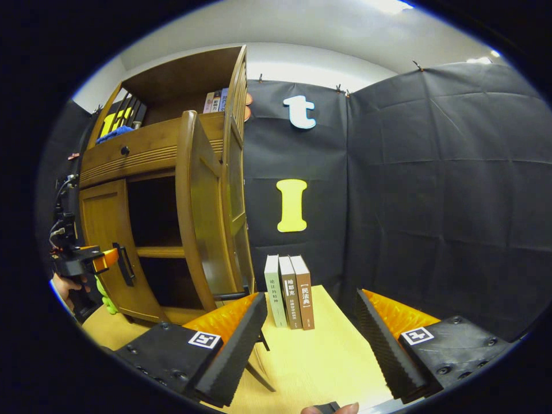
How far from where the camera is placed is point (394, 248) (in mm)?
746

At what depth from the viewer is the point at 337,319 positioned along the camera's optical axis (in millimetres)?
536

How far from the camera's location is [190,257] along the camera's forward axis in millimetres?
130

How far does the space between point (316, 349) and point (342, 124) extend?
135.5 cm

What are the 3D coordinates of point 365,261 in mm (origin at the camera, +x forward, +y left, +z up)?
(929, -513, -361)

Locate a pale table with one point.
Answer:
[317,362]

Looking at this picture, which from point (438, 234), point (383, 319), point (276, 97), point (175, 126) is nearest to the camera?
point (383, 319)

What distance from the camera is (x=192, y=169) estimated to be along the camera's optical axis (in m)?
0.136

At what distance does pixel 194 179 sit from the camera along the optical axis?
5.77 inches

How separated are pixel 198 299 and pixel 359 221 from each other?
96.0 centimetres

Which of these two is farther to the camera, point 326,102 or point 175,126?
point 326,102

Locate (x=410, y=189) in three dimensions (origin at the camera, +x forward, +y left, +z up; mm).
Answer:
(668, -606, 97)

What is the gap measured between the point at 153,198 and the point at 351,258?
118.6 centimetres

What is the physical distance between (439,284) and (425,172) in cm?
56.6

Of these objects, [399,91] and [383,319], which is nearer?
[383,319]

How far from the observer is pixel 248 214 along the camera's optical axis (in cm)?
97.4

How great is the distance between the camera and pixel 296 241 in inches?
40.81

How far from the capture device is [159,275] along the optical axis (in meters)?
0.762
